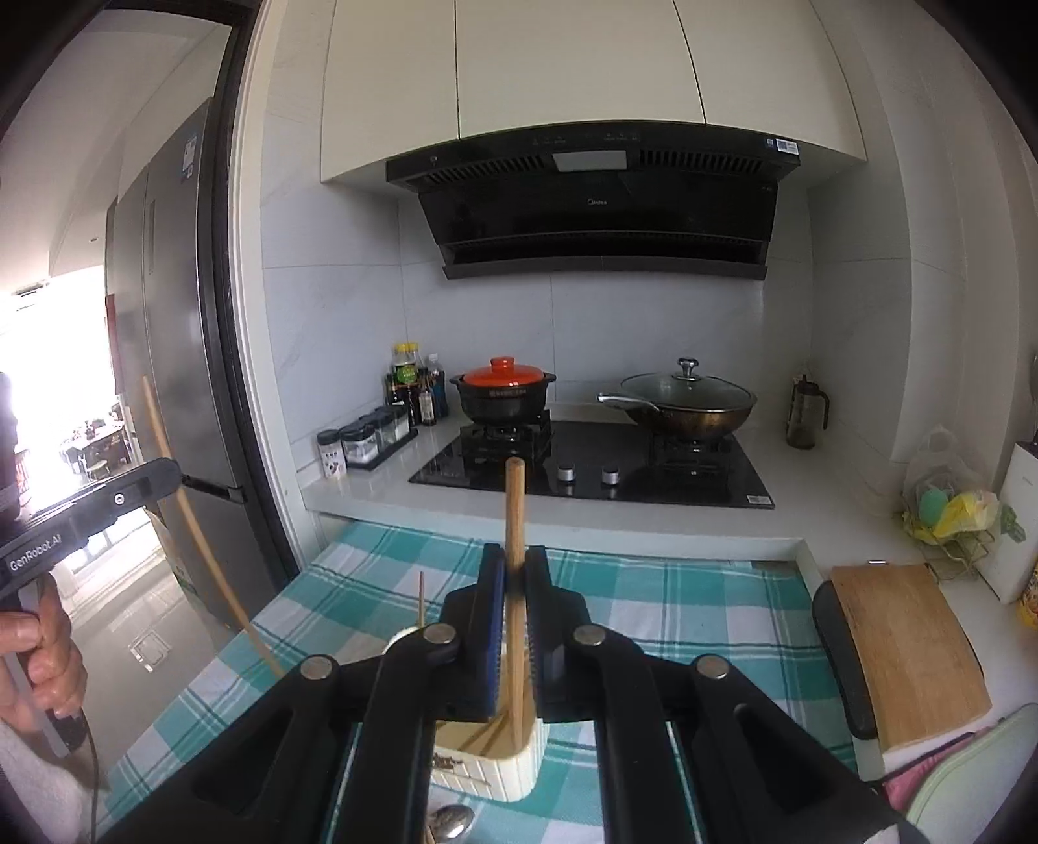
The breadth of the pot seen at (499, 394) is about 216 mm.
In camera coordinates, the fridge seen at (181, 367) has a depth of 764 mm.
